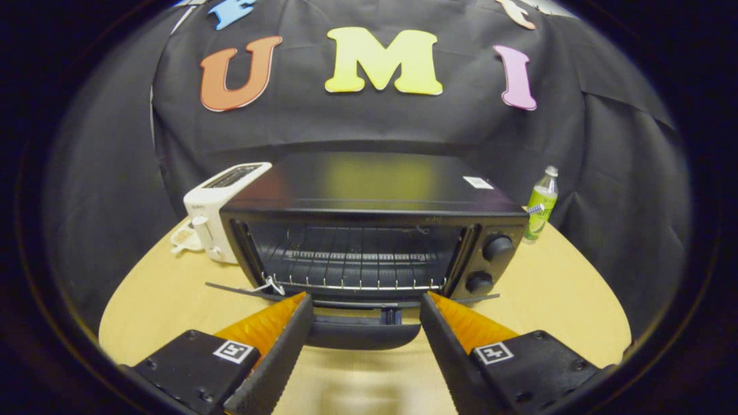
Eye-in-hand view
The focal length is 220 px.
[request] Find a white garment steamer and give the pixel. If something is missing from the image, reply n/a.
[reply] n/a
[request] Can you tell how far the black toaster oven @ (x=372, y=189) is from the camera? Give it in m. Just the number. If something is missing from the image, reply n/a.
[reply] 0.233
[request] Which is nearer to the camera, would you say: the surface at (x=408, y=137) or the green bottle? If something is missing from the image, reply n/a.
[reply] green bottle
